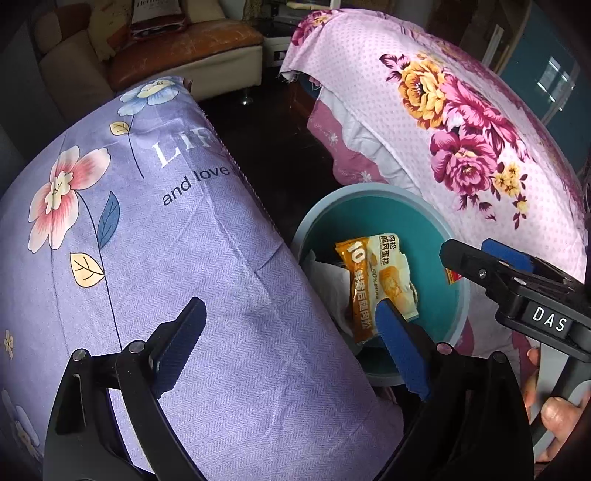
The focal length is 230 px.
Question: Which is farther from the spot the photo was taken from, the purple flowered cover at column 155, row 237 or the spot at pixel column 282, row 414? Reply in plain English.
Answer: The purple flowered cover at column 155, row 237 sits farther back.

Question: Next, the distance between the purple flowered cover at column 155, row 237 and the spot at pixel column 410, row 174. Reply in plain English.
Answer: It's about 43.3 cm.

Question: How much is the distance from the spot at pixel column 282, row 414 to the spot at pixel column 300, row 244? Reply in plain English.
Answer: That's roughly 15.9 cm.

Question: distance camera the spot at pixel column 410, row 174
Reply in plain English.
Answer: The camera is 38.9 cm from the spot at pixel column 410, row 174.

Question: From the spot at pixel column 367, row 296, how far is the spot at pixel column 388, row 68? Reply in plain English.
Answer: It's about 39.7 cm.

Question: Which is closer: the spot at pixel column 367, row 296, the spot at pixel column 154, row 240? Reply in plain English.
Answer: The spot at pixel column 154, row 240 is closer.

